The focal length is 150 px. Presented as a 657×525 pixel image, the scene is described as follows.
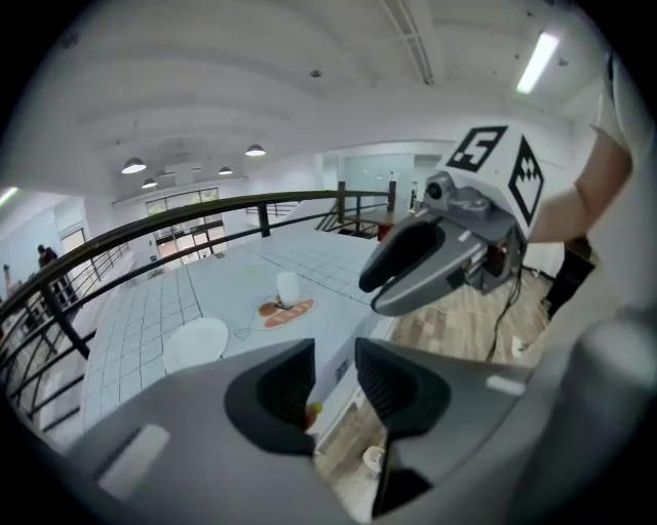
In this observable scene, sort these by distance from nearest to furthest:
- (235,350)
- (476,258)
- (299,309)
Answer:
1. (476,258)
2. (235,350)
3. (299,309)

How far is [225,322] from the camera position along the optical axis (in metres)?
0.295

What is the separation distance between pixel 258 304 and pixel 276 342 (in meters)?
0.137

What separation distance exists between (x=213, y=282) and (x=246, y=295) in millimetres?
177

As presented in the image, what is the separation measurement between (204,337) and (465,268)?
415 millimetres

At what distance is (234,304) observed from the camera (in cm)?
35.3

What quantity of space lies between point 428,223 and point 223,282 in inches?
21.93

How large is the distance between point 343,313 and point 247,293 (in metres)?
0.268

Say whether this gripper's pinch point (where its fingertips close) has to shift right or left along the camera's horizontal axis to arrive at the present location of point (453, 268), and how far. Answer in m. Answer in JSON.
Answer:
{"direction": "right", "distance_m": 0.076}

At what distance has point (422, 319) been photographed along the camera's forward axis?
1179 millimetres

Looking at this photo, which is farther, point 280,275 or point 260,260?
point 260,260

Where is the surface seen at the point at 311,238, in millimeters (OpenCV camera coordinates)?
(-118, -134, 852)

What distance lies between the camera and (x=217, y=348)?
22.9 centimetres

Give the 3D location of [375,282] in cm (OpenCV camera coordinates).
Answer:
(4.5, 2.2, 16.0)

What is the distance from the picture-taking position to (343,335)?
0.280 m

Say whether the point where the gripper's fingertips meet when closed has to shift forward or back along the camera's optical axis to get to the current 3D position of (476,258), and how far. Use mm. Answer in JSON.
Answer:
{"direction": "back", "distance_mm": 23}

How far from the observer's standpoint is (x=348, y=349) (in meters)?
0.282

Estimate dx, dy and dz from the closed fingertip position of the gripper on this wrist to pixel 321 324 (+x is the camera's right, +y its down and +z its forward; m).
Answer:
(-0.030, 0.075, 0.195)

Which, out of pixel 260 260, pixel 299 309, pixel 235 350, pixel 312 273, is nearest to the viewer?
pixel 235 350

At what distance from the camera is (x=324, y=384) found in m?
0.231

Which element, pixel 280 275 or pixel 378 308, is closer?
pixel 378 308

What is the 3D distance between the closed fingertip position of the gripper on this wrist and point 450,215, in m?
0.136

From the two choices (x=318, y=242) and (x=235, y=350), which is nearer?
(x=235, y=350)

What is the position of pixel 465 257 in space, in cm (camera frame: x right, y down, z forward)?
(9.2, -0.3, 8.8)

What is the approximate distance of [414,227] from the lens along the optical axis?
149 millimetres

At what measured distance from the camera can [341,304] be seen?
362 mm

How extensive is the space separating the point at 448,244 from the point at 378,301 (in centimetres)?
7.2
